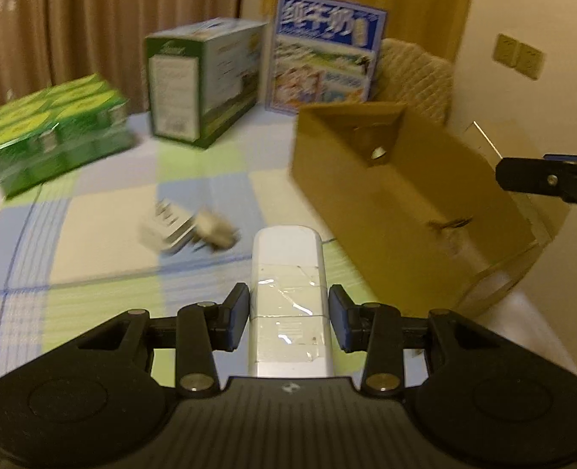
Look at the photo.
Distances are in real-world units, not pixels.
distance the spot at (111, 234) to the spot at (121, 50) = 1.212 meters
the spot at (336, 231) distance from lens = 0.406 meters
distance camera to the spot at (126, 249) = 0.365 meters
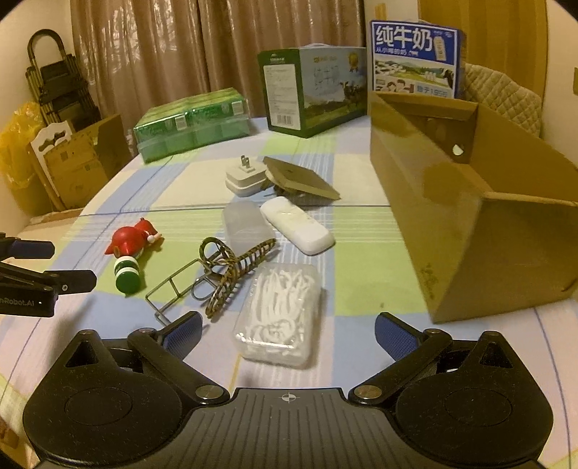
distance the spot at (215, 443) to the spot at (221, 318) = 0.204 meters
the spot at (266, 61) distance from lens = 0.480 meters
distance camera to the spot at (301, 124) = 0.534 meters
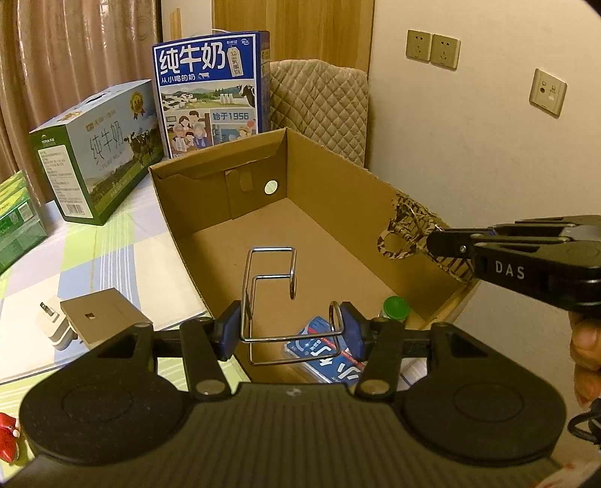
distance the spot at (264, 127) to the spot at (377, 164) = 0.526 meters
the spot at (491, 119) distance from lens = 0.516 meters
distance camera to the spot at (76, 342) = 0.259 meters
